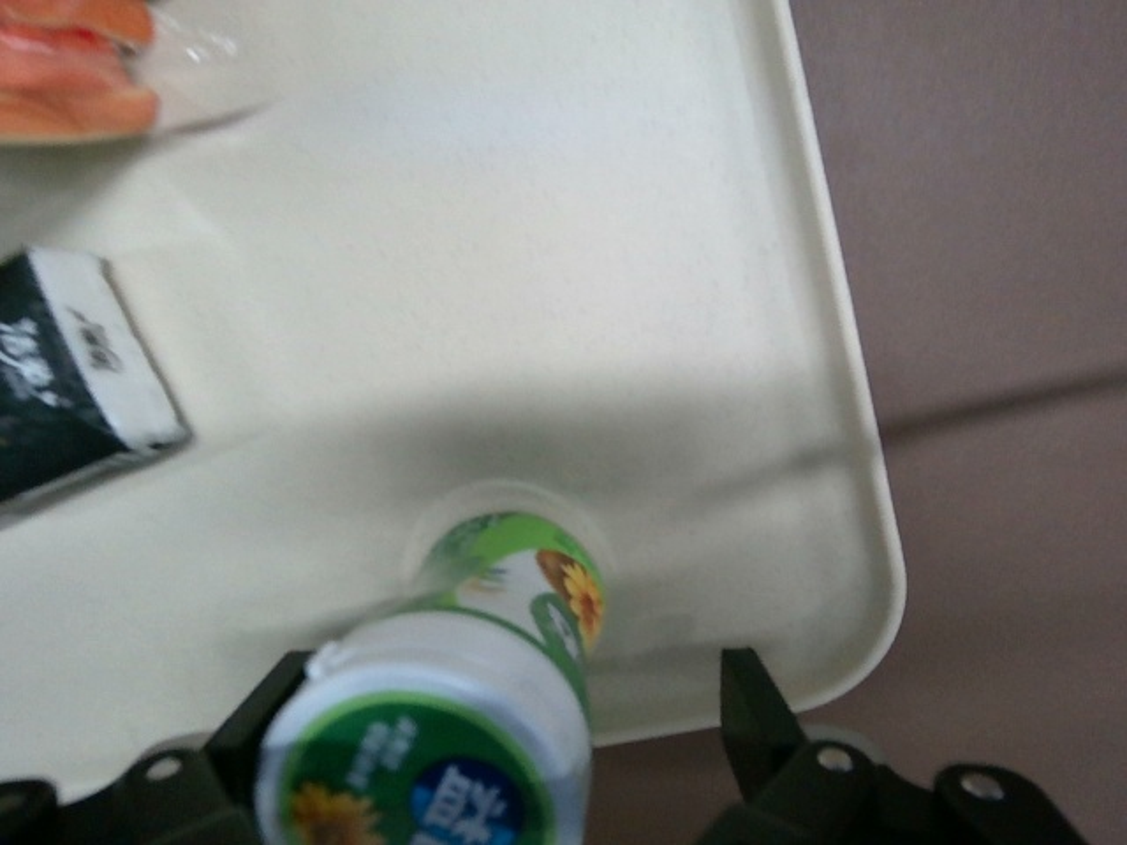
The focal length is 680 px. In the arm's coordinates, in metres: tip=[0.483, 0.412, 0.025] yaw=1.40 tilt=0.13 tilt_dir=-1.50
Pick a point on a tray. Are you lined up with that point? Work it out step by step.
Tray: at (529, 264)
Where the gripper would land: (551, 598)
Gap right in the picture ≈ -0.003 m
Gap up in the picture ≈ 0.090 m
Picture right, in the arm's axes = (cos(yaw), sin(yaw)) = (cos(1.40), sin(1.40)) = (0.170, 0.985)
Picture up, in the arm's axes = (-sin(yaw), cos(yaw)) = (-0.985, 0.170)
Move = gap right · picture right + gap up · picture up = -0.003 · (0.170, 0.985) + 0.090 · (-0.985, 0.170) = (-0.089, 0.012) m
Goal = tip + move = (0.483, 0.412) + (-0.089, 0.012) = (0.394, 0.424) m
Length of the move = √((-0.089)² + 0.012²) = 0.090 m
Lined up (within 0.02 m)? 0.090 ≥ 0.02, so no
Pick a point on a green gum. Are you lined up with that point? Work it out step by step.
Green gum: at (441, 722)
Where the gripper would land: (551, 598)
Gap right in the picture ≈ -0.001 m
Gap up in the picture ≈ 0.021 m (as if seen from straight overhead; perspective puts the point's pixel below the landing spot)
Picture right, in the arm's axes = (cos(yaw), sin(yaw)) = (cos(1.40), sin(1.40)) = (0.170, 0.985)
Picture up, in the arm's axes = (-sin(yaw), cos(yaw)) = (-0.985, 0.170)
Move = gap right · picture right + gap up · picture up = -0.001 · (0.170, 0.985) + 0.021 · (-0.985, 0.170) = (-0.021, 0.003) m
Goal = tip + move = (0.483, 0.412) + (-0.021, 0.003) = (0.462, 0.415) m
Length of the move = √((-0.021)² + 0.003²) = 0.021 m
Lined up (within 0.02 m)? 0.021 ≥ 0.02, so no
